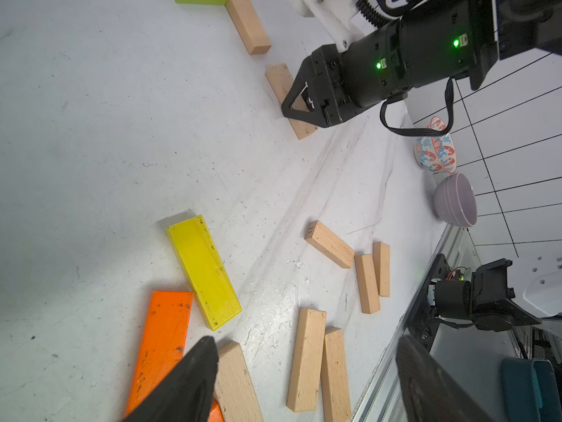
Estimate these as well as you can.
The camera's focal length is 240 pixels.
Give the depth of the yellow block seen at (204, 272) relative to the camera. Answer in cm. 20.6
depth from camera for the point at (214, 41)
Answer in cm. 27.2
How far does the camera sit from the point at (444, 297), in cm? 39.7
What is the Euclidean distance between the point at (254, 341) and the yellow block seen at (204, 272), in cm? 8.5
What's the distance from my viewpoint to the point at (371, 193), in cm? 38.7
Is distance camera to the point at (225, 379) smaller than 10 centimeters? nope
